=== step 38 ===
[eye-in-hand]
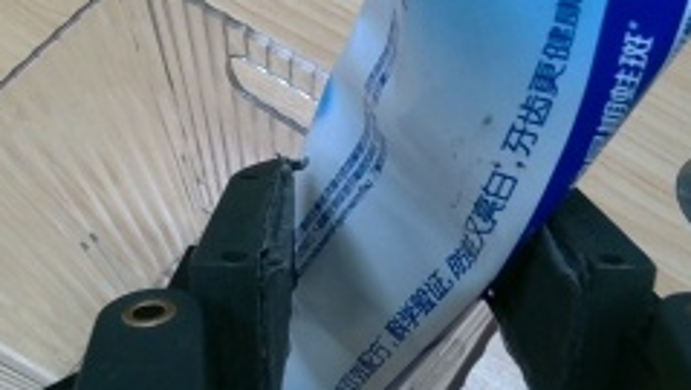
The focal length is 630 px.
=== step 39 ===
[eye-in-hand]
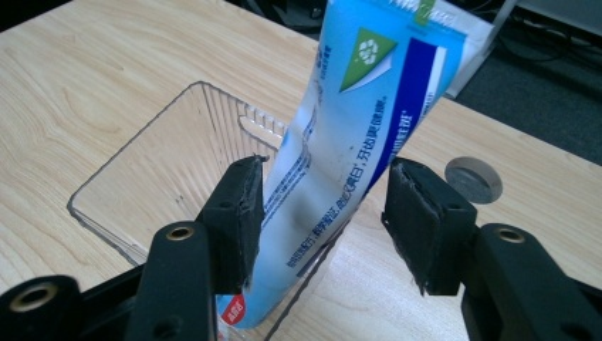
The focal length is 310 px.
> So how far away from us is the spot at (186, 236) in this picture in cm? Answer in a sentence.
The spot at (186, 236) appears at a camera distance of 6.6 cm.
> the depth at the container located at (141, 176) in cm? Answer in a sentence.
From where the picture was taken, the container located at (141, 176) is about 16.5 cm away.
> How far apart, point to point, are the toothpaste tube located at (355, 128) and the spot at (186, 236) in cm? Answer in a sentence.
The 3D distance between the toothpaste tube located at (355, 128) and the spot at (186, 236) comes to 5.4 cm.
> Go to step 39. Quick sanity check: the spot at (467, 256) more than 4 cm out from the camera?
Yes.
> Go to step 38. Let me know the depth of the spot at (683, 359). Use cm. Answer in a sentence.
The depth of the spot at (683, 359) is 6.4 cm.
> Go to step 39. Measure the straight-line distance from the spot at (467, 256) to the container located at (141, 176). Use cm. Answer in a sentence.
A string stretched from the spot at (467, 256) to the container located at (141, 176) would measure 15.6 cm.
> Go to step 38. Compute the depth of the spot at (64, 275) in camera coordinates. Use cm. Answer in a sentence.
The camera's distance to the spot at (64, 275) comes out to 18.1 cm.
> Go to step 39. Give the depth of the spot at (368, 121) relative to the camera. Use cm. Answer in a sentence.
The spot at (368, 121) appears at a camera distance of 8.9 cm.
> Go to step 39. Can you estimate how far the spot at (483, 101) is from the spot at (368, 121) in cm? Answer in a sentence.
As the crow flies, the spot at (368, 121) to the spot at (483, 101) is 140.2 cm.
